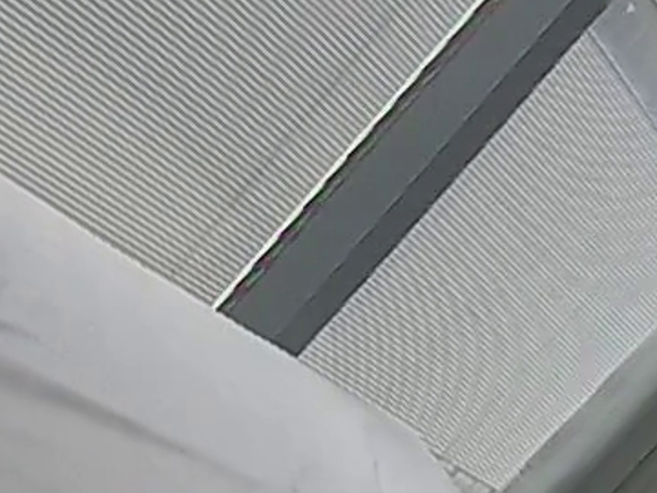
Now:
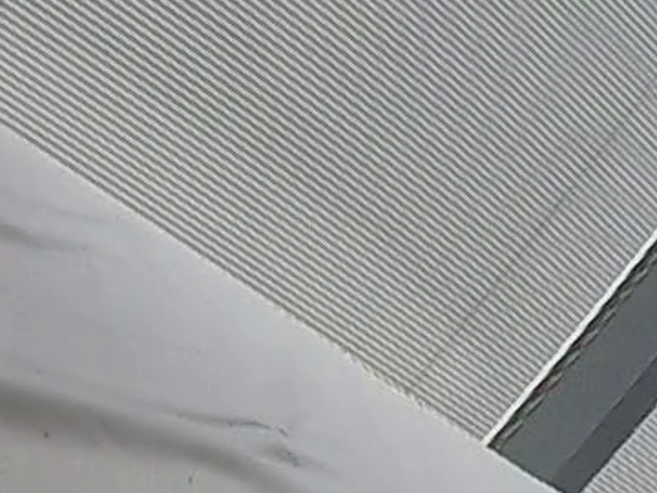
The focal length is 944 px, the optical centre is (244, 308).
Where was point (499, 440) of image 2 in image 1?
[233, 291]
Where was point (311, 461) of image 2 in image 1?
out of view
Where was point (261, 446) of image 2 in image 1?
out of view
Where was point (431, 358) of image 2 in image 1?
[181, 206]
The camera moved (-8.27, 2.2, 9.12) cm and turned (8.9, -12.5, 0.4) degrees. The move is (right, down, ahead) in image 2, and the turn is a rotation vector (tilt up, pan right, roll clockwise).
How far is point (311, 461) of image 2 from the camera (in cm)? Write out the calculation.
Match in image 1: out of view, so can't triangulate
Depth ≈ 69.5 cm
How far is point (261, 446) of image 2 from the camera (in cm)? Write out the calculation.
Match in image 1: out of view, so can't triangulate
Depth ≈ 65.4 cm
